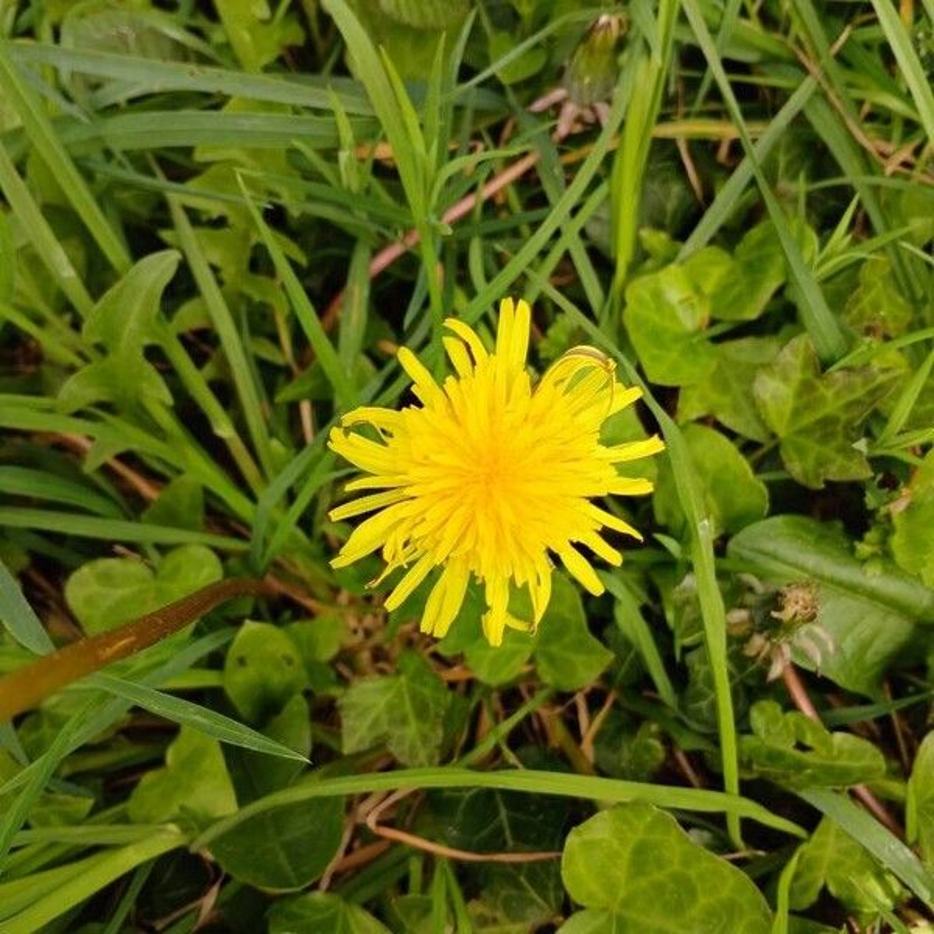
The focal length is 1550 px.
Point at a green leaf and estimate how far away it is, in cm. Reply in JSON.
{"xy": [137, 586], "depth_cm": 25.5}
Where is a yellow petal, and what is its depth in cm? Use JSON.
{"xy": [445, 600], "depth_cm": 22.4}
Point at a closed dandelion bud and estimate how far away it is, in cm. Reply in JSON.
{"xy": [595, 63], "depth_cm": 25.2}
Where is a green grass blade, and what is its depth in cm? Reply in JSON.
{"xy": [511, 785], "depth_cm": 23.4}
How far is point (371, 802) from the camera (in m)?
0.25
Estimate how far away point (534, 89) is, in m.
0.27
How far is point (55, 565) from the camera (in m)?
0.28
